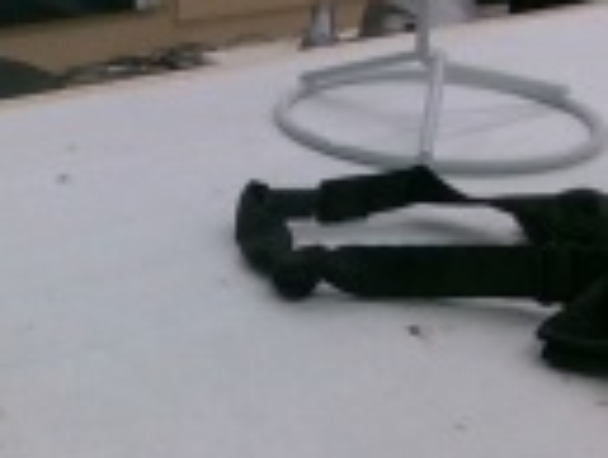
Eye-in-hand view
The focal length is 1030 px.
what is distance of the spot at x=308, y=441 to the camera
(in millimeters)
232 mm.
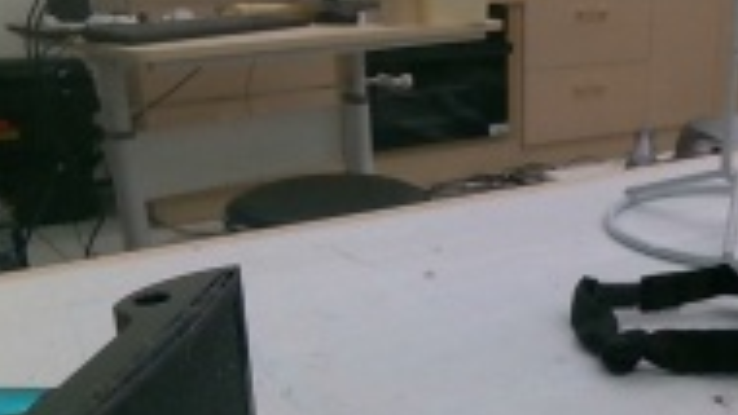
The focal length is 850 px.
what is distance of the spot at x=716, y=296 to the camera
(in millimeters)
330 mm.
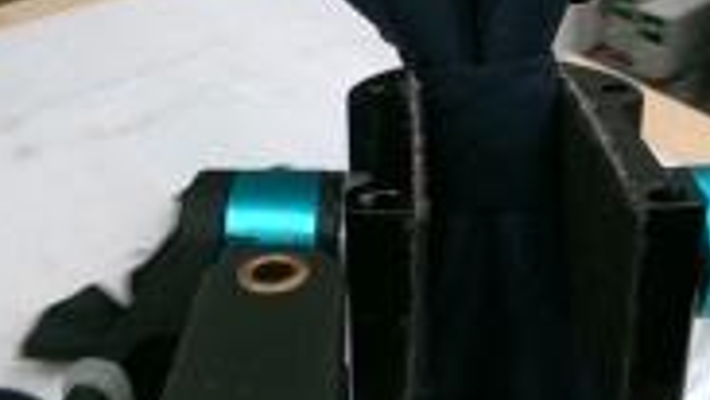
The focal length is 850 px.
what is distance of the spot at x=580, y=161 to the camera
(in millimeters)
92 mm.
